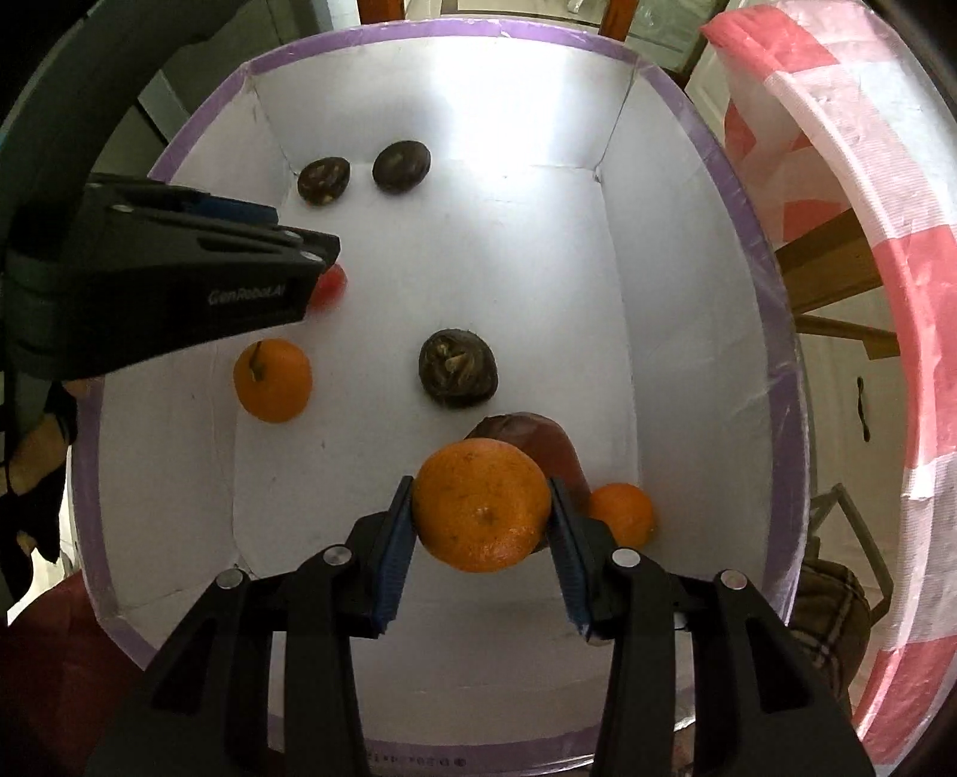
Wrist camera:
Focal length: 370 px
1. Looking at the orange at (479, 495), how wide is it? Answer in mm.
39 mm
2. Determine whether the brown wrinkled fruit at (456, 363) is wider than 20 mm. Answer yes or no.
Yes
